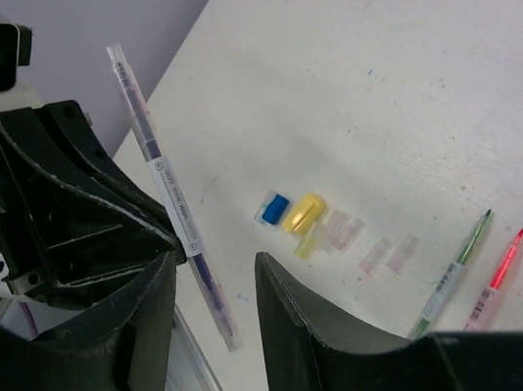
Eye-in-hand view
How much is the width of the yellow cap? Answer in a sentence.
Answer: The yellow cap is roughly 0.9 inches across.
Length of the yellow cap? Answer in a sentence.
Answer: The longest side of the yellow cap is approximately 1.8 inches.
